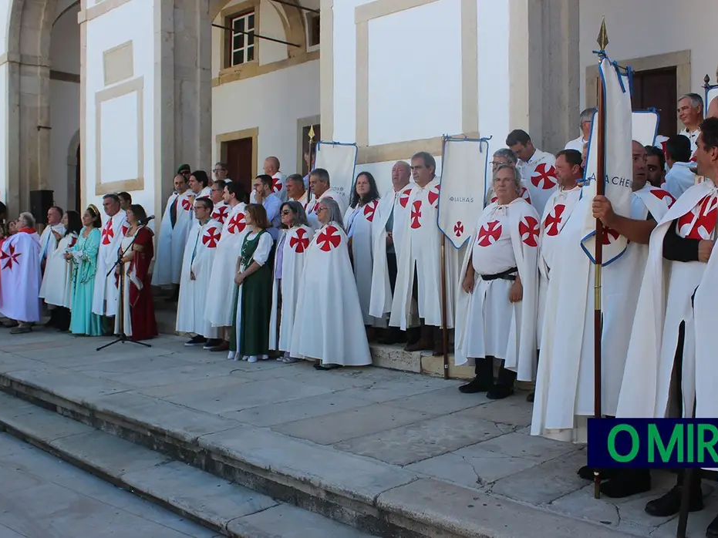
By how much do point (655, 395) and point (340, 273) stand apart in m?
4.12

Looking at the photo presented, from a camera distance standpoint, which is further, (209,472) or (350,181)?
(350,181)

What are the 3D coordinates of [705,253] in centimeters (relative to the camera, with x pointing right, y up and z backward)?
(144, 6, -325)

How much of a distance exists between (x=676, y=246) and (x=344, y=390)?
345cm

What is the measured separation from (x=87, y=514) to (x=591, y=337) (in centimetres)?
283

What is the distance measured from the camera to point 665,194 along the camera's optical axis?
4189mm

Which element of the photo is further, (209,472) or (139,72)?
(139,72)

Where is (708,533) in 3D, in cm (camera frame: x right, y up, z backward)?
(139, -105, -310)

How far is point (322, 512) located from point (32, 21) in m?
14.4

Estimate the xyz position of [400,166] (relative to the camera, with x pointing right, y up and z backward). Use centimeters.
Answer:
(39, 95, -732)

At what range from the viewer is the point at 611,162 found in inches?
147

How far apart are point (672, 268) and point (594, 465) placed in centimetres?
95

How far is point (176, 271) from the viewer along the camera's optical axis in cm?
1064

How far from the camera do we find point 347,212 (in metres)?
8.02

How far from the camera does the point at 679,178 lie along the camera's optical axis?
5.06 metres

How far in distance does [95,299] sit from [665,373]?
26.2 feet

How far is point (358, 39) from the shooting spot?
27.7 feet

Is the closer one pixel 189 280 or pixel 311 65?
pixel 189 280

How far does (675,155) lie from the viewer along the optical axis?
17.3 feet

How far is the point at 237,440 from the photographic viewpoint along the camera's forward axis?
4805 millimetres

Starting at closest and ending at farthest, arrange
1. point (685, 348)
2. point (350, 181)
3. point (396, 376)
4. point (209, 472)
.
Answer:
point (685, 348) < point (209, 472) < point (396, 376) < point (350, 181)

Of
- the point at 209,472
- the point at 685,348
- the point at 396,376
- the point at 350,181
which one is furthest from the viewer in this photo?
the point at 350,181

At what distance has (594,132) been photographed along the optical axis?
3.87 metres
